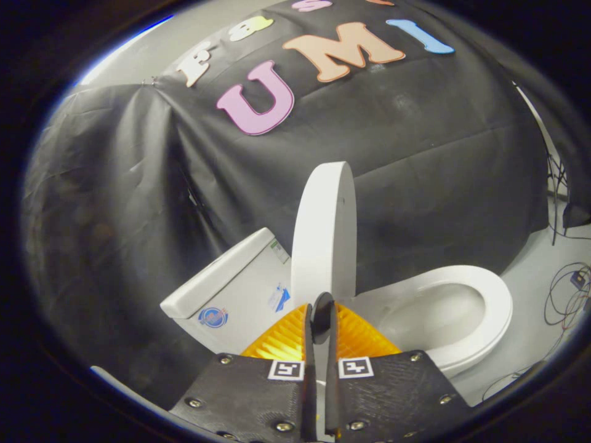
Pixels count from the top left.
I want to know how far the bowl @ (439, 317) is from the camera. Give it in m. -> 0.338m
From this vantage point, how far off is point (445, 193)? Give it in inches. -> 20.7in
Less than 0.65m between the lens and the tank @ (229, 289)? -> yes
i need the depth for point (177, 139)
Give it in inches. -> 30.6in
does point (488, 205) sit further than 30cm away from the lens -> yes
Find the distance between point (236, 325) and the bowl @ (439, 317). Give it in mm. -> 453mm
